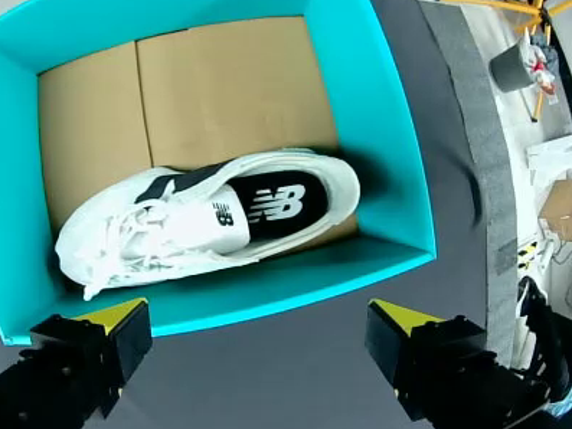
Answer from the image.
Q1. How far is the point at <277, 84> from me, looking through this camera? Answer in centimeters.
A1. about 32.0 centimeters

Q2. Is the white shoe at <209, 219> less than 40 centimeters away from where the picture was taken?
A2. yep

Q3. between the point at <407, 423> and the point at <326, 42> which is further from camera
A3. the point at <407, 423>

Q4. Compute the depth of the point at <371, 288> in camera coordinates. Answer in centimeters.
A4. about 36.1 centimeters

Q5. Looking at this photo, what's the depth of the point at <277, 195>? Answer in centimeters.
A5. about 27.7 centimeters

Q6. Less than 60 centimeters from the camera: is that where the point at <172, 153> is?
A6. yep

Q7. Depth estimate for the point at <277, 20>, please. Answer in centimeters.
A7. about 31.6 centimeters

